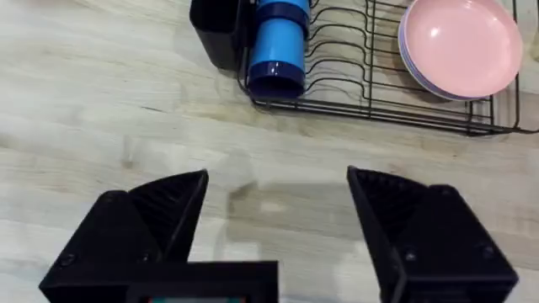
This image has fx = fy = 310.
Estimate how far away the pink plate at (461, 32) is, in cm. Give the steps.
Physical span ≈ 16.5 cm
Opposite edges: (407, 48), (521, 48)
Span in pixels = 521 − 407 = 114 px
Distance from the camera = focal length × physical span / span in pixels = 310 × 16.5 / 114 = 44.9 cm
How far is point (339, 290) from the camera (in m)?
0.422
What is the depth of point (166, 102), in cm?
45.1
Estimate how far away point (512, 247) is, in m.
0.450
